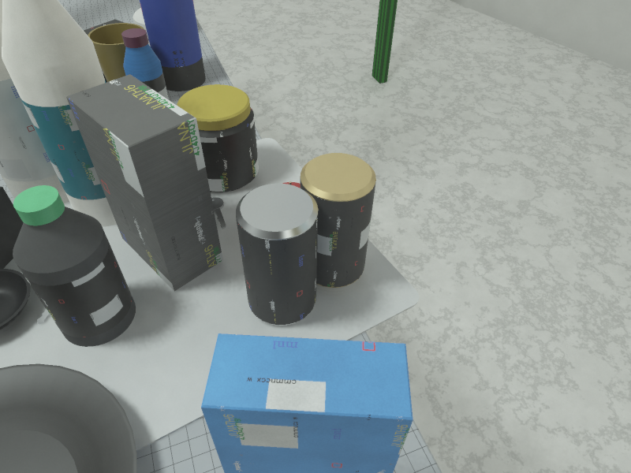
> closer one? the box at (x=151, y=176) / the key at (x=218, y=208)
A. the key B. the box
B
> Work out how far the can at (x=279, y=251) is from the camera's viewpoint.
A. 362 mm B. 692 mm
A
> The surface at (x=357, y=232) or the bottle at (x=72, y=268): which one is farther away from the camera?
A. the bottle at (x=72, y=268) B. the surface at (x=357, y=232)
B
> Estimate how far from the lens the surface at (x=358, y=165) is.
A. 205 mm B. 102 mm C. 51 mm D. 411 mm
D
